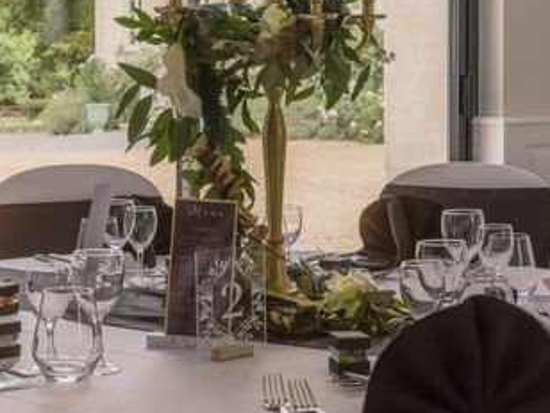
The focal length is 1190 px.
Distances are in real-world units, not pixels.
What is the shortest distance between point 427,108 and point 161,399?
3690 millimetres

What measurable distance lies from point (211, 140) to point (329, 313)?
0.32 metres

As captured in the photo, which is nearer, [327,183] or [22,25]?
[22,25]

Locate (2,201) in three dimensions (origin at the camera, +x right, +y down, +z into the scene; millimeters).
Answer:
(-650, -12, 2826)

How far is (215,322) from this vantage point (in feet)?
5.62

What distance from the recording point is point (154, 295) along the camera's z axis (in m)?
2.09

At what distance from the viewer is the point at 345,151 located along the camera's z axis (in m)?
4.63

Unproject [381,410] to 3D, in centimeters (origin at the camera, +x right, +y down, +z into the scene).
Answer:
(11, 22, 131)

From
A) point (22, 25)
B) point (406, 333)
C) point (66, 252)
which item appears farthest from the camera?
point (22, 25)

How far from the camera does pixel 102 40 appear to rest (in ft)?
13.2

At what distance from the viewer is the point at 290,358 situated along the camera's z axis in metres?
1.67

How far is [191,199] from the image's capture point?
179cm

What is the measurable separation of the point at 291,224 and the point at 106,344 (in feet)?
1.40

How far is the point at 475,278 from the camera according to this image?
1.77 meters

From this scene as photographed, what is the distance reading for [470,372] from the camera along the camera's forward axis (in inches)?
52.9

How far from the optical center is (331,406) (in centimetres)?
144

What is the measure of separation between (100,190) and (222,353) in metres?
0.57

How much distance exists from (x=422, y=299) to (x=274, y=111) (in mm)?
423

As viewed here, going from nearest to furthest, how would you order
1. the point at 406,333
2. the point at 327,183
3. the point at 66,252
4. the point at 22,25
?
the point at 406,333 < the point at 66,252 < the point at 22,25 < the point at 327,183

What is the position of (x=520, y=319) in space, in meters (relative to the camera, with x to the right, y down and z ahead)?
(0.28, 0.13, 1.37)

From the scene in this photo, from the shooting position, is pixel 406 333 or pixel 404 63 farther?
pixel 404 63

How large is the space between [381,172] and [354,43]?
291cm

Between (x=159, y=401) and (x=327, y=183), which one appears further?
(x=327, y=183)
